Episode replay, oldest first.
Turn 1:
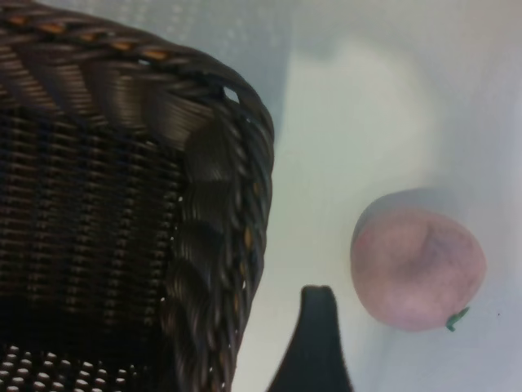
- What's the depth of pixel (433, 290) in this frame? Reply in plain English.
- I'd estimate 21.9 centimeters.
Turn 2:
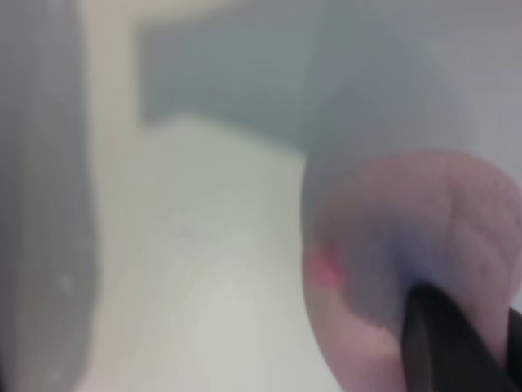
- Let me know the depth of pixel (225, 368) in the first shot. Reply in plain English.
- The camera is 16.1 centimeters from pixel (225, 368) in the first shot.
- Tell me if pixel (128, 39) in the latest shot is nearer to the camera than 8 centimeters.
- no
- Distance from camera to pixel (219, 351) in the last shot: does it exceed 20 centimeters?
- no
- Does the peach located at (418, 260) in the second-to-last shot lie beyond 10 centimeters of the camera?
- yes
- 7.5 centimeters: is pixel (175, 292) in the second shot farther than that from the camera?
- yes
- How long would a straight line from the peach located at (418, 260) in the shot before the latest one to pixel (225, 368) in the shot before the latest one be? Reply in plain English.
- Around 11.9 centimeters, point to point.
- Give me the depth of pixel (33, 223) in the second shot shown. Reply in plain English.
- The camera is 12.3 centimeters from pixel (33, 223) in the second shot shown.
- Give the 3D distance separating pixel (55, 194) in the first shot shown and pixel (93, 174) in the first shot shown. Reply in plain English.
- 2.5 centimeters
